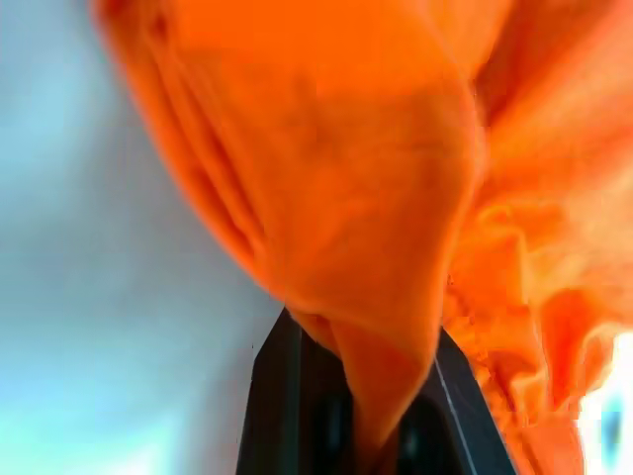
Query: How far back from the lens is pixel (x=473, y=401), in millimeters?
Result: 60 mm
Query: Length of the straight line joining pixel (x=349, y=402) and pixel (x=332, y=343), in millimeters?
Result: 9 mm
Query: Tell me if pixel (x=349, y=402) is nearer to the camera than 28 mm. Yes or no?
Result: No
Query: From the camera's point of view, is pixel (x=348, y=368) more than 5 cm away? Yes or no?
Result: Yes
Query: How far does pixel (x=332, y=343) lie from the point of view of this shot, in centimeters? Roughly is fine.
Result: 6 cm
